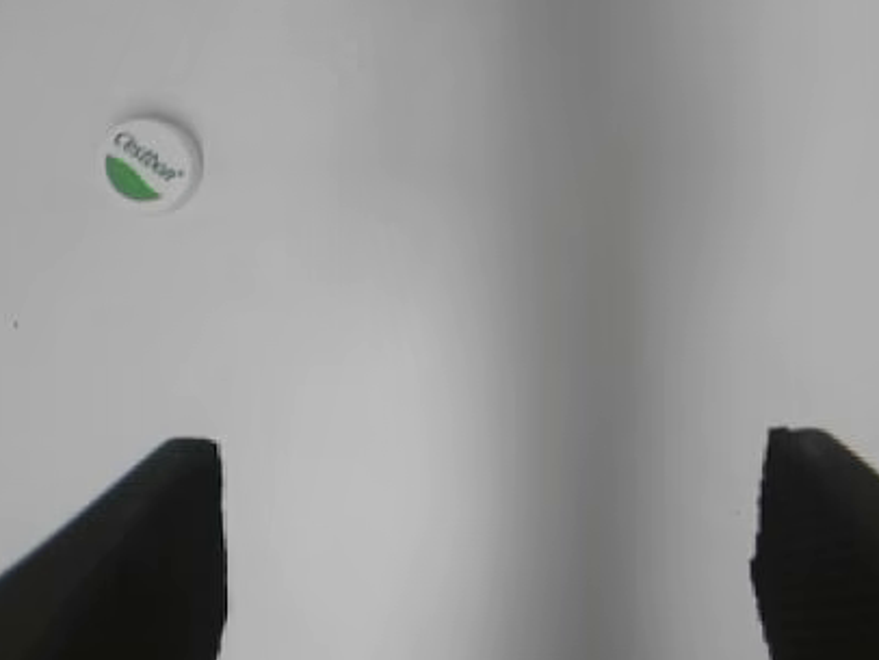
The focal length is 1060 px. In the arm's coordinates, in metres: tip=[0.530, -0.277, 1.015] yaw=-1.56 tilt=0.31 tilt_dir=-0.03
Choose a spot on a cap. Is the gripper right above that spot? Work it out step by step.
Cap: pixel (150, 165)
Where the gripper would land: (476, 285)
Gap right in the image ≈ -0.107 m
Gap up in the image ≈ 0.040 m
Image right, in the arm's axes = (cos(yaw), sin(yaw)) = (cos(-1.56), sin(-1.56)) = (0.011, -1.000)
Image up, in the arm's axes = (-sin(yaw), cos(yaw)) = (1.000, 0.011)
Move = gap right × image right + gap up × image up = -0.107 × (0.011, -1.000) + 0.040 × (1.000, 0.011) = (0.039, 0.107) m
Target = tip + move = (0.530, -0.277) + (0.039, 0.107) = (0.569, -0.170) m
Length of the move = √(0.039² + 0.107²) = 0.114 m
Lined up (within 0.02 m)? 0.114 ≥ 0.02, so no
